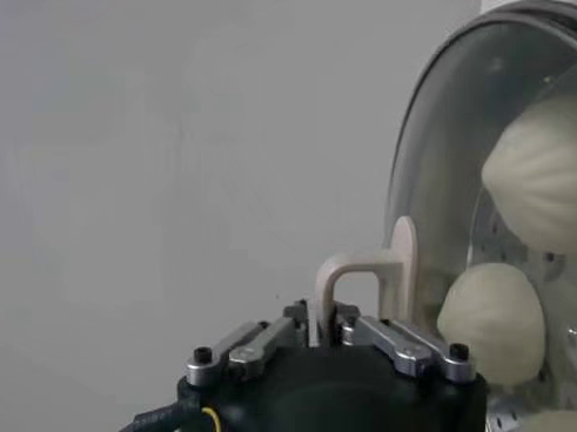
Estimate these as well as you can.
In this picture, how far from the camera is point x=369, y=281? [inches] 21.9 inches
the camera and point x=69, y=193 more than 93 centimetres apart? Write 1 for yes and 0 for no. 0
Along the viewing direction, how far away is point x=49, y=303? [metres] 0.565 metres
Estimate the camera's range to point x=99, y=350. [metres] 0.572 metres
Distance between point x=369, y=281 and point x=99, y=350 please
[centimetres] 41.1 centimetres
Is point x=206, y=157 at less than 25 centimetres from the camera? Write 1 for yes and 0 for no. 0
